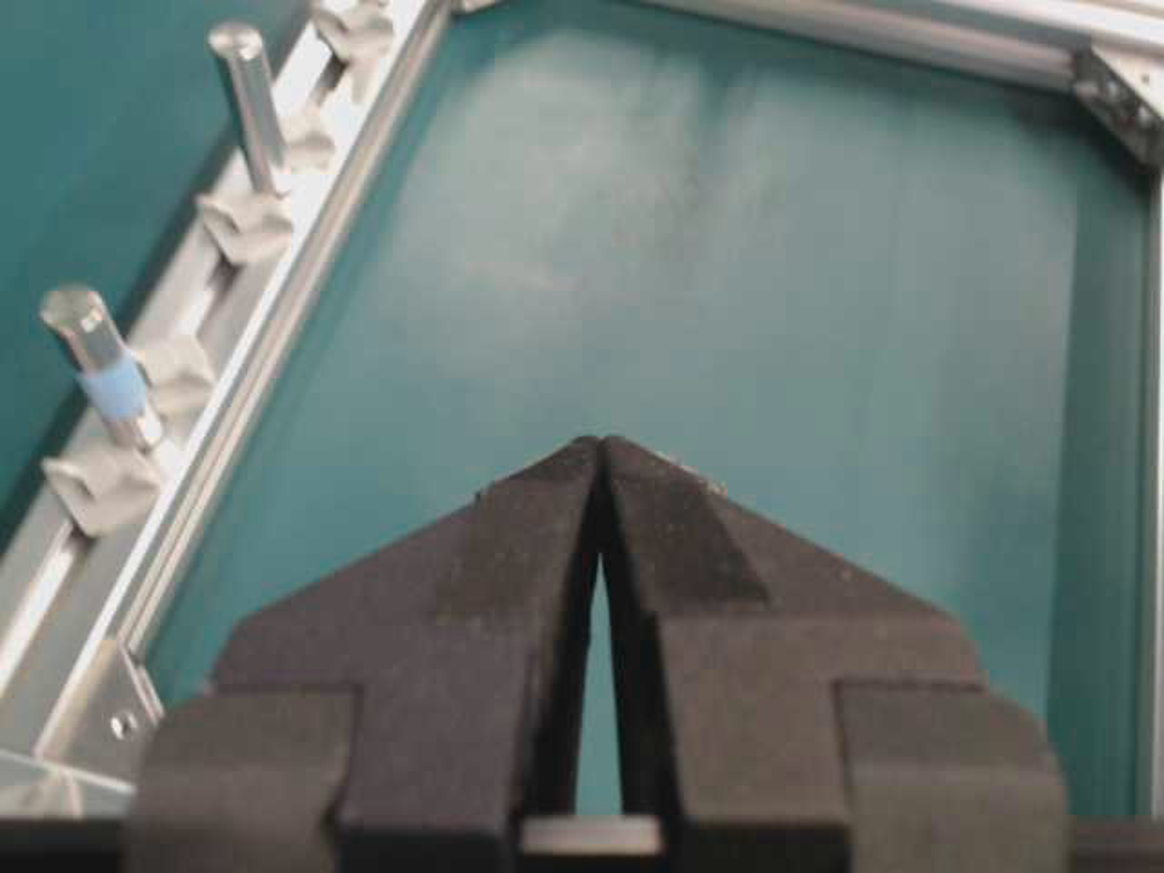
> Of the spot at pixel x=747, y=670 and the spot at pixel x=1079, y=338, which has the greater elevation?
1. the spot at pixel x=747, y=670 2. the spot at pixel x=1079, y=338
1. the spot at pixel x=747, y=670
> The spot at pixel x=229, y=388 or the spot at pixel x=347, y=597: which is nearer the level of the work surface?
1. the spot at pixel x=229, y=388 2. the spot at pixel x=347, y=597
1. the spot at pixel x=229, y=388
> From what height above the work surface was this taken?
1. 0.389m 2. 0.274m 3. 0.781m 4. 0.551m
2. 0.274m
